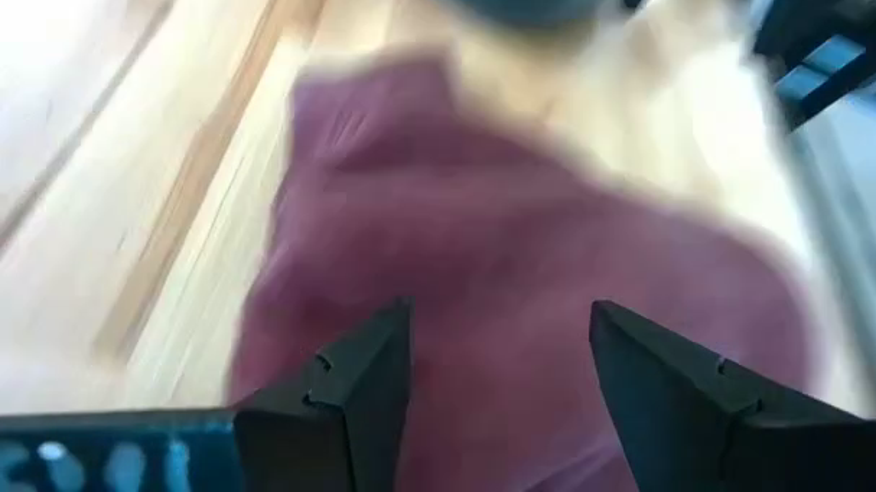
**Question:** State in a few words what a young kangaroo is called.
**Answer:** A joey

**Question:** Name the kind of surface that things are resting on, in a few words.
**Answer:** A light wooden surface

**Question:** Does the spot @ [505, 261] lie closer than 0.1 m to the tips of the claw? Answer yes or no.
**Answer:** yes

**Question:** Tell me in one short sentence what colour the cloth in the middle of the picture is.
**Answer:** The cloth is a dark purplish red, like maroon.

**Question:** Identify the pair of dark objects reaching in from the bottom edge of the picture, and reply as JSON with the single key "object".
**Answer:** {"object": "gripper fingers"}

